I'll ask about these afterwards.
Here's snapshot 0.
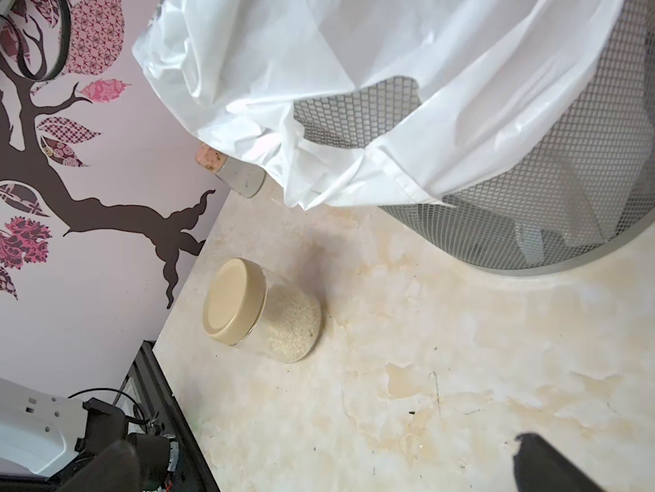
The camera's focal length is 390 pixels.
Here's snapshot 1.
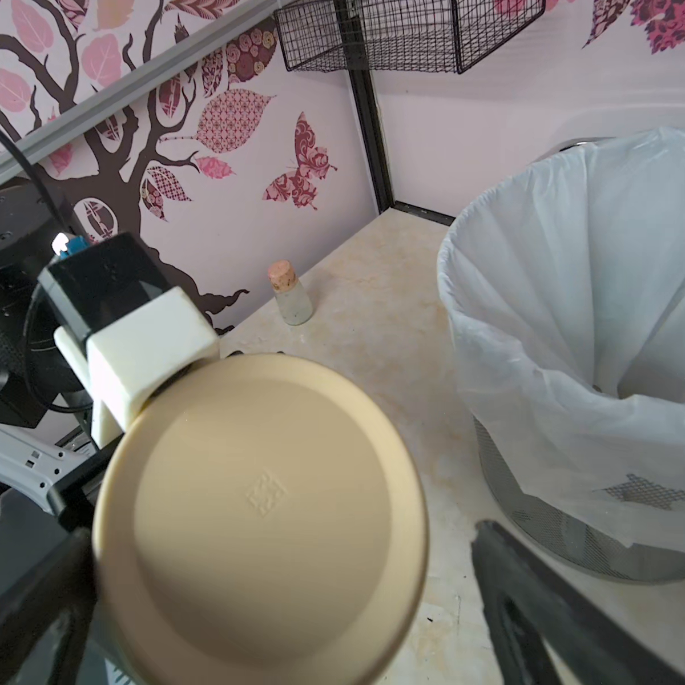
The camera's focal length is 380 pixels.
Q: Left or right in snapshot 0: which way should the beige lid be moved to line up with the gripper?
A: Right.
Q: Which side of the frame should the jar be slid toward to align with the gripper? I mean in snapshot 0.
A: Right.
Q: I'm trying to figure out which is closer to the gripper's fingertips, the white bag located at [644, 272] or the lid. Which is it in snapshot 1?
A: The lid.
